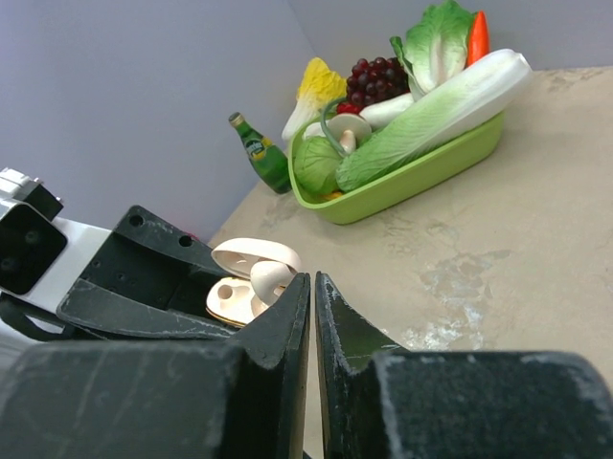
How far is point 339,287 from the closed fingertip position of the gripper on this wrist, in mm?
425

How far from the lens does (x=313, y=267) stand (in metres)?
0.62

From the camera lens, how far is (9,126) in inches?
23.16

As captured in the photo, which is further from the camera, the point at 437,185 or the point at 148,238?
the point at 437,185

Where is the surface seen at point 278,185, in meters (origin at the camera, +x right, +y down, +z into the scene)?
(-0.073, -0.103, 0.771)

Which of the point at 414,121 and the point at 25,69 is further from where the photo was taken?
the point at 25,69

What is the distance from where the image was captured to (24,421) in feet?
0.10

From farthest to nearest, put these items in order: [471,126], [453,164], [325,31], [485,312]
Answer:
[325,31], [453,164], [471,126], [485,312]

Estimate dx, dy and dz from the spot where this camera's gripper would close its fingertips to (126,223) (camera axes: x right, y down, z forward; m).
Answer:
(-0.109, -0.025, 0.071)

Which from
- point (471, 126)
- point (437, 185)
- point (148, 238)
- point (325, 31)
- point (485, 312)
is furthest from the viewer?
point (325, 31)

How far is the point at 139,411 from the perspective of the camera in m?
0.03

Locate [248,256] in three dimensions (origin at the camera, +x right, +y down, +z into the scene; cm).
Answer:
(-3.1, 1.0, 17.8)

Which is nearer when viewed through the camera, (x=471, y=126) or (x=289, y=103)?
(x=471, y=126)

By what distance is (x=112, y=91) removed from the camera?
668 mm

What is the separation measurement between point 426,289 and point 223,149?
0.55 m

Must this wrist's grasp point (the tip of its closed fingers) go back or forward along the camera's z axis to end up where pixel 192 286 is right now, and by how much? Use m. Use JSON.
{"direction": "forward", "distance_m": 0.088}

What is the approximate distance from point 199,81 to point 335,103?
0.29 meters

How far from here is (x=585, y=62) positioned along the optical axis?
1.920 feet

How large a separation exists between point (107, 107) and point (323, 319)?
2.394ft

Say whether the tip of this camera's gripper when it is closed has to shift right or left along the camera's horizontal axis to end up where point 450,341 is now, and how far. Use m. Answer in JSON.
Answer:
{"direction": "right", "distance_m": 0.160}

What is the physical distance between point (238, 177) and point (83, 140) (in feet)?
1.04

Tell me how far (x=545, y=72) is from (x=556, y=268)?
38.7 cm

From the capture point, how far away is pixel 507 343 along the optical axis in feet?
1.33

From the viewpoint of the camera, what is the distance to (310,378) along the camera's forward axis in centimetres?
10.3

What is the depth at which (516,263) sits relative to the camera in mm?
453

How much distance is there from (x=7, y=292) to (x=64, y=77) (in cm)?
57.2

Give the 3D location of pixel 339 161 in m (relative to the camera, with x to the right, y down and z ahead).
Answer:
(0.043, -0.124, 0.631)
